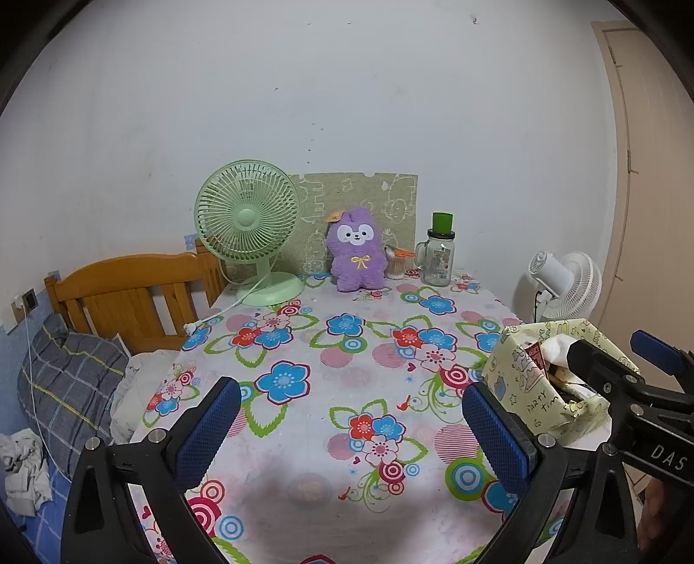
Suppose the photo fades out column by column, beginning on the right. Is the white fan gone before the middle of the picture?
yes
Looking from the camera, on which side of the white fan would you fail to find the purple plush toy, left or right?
right
